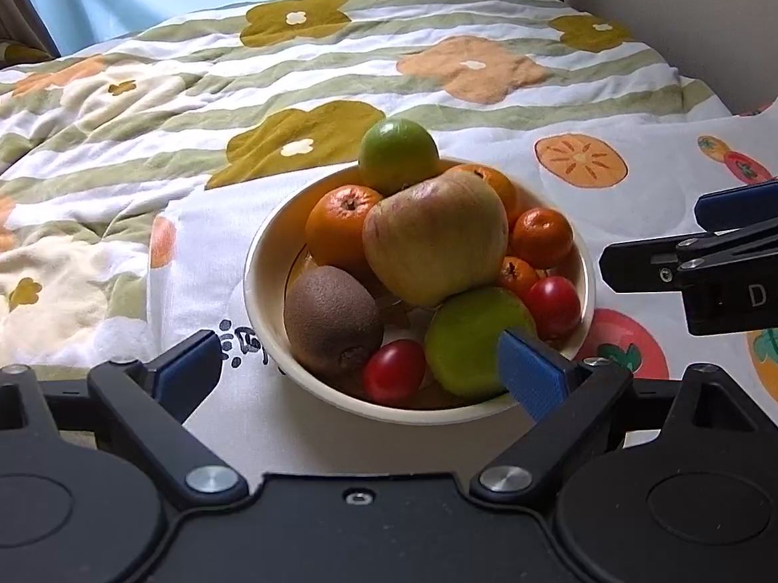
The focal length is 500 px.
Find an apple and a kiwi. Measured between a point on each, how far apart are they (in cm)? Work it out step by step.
Apple: at (436, 240), depth ≈ 22.6 cm
Kiwi: at (332, 319), depth ≈ 24.2 cm
Offset in the image plane ≈ 6.2 cm
Depth offset = 24.2 - 22.6 = 1.6 cm
Total distance = √(offset in the image plane² + depth offset²) = √(6.2² + 1.6²) = 6.4 cm
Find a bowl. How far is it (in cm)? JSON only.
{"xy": [276, 253], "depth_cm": 30.1}
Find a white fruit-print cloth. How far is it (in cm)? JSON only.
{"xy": [621, 177], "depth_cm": 37.8}
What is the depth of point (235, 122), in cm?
83.4
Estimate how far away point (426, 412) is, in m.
0.210
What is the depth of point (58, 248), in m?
0.612
